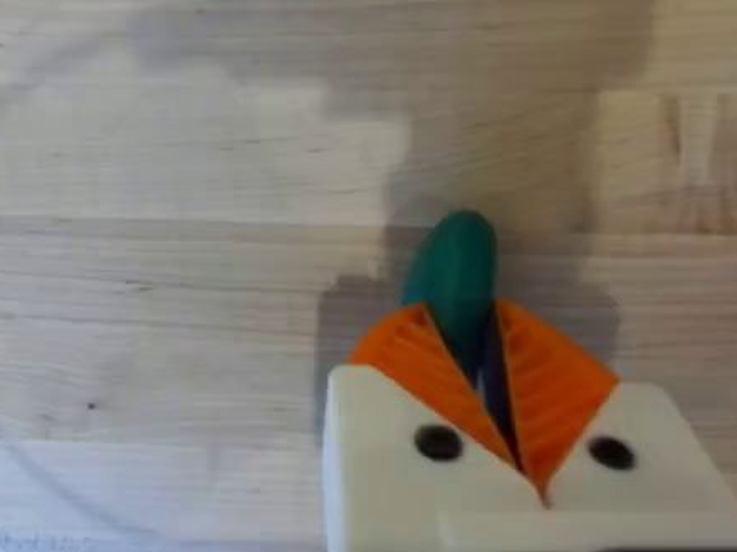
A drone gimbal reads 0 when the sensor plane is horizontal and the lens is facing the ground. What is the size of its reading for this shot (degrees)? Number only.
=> 15
